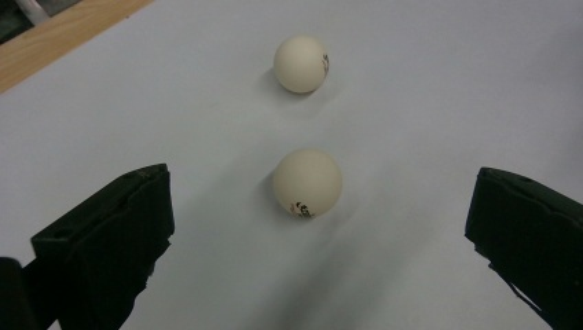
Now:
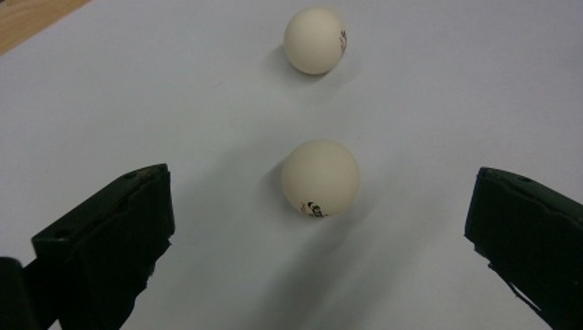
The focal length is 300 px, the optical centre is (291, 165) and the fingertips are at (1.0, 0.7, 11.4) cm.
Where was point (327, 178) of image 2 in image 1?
[313, 180]
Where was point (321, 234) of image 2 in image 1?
[311, 235]
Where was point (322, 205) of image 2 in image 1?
[309, 205]
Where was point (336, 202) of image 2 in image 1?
[322, 202]
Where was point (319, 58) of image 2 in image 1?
[305, 78]
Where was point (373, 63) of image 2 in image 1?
[354, 82]
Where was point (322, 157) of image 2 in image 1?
[308, 162]
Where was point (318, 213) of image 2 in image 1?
[306, 213]
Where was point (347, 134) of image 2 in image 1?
[332, 144]
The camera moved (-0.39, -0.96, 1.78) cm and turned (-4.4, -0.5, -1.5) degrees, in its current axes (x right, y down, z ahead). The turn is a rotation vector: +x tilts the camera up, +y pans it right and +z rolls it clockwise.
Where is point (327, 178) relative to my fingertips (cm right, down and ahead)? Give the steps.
Match in image 1: (313, 180)
Lens distortion: small
With the camera's turn undone = (313, 180) rotated by (4.4, 0.5, 1.5) degrees = (316, 158)
Shift in y = 158 − 178 = -20 px
Pixels from centre = 158 − 165 = -7 px
Depth = (focal length × move down − pixels from centre × move ahead) / shift = (300 × (-0.96) − (-7) × 1.78) / (-20) = (-288 − (-12.46)) / (-20) = -275.54 / (-20) = 13.8 cm
Right of the camera = (x − centre x) × depth / focal length = (327 − 291) × 13.8 / 300 = 1.7 cm
Down from the camera = (y − centre y) × depth / focal length = (178 − 165) × 13.8 / 300 = 0.6 cm
Offset = (right, down, depth) − fingertips = (1.7, 0.6, 13.8) − (1.0, 0.7, 11.4) = (0.7, -0.1, 2.4) cm
Is that point where the fingertips would close? no
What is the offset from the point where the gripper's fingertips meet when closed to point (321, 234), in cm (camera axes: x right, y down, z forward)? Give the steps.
Match in image 1: (311, 235)
Lens distortion: small
With the camera's turn undone = (311, 235) rotated by (4.4, 0.5, 1.5) degrees = (312, 212)
Shift in y = 212 − 234 = -22 px
Pixels from centre = 212 − 165 = 47 px
Depth = (focal length × move down − pixels from centre × move ahead) / shift = (300 × (-0.96) − 47 × 1.78) / (-22) = (-288 − 83.66) / (-22) = -371.66 / (-22) = 16.9 cm
Right of the camera = (x − centre x) × depth / focal length = (321 − 291) × 16.9 / 300 = 1.7 cm
Down from the camera = (y − centre y) × depth / focal length = (234 − 165) × 16.9 / 300 = 3.9 cm
Offset = (right, down, depth) − fingertips = (1.7, 3.9, 16.9) − (1.0, 0.7, 11.4) = (0.7, 3.2, 5.5) cm
Is that point where the fingertips would close? no
